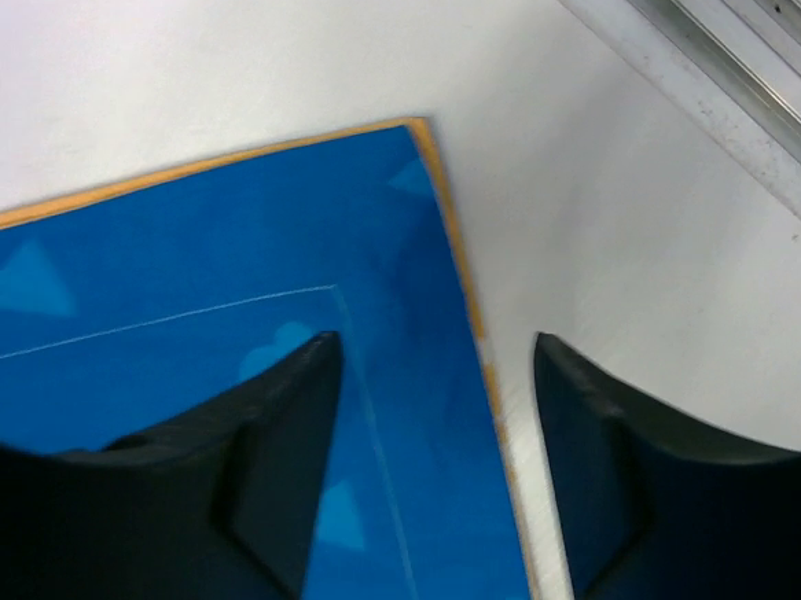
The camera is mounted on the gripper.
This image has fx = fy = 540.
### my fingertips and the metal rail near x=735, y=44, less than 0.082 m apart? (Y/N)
N.

